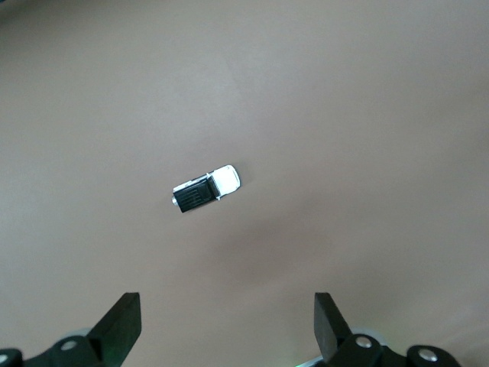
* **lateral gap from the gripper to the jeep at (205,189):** 7cm left
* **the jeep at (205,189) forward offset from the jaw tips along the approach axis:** 39cm
